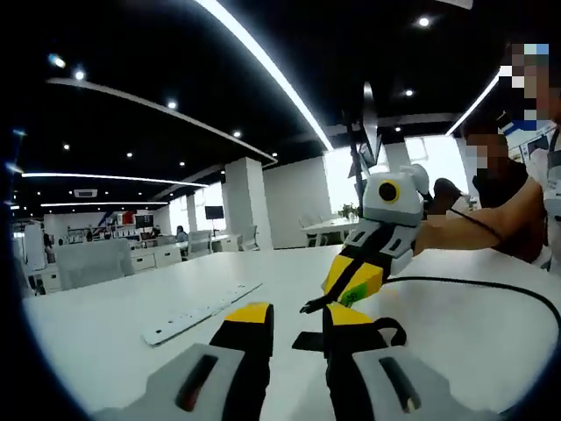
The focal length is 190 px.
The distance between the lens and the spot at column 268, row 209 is 564.6 cm.
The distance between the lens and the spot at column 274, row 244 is 556.5 cm.
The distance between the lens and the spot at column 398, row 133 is 395.9 cm.
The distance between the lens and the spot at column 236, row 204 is 445.6 cm.
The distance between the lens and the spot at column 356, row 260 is 17.0 cm.
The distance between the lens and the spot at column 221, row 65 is 164.2 cm.
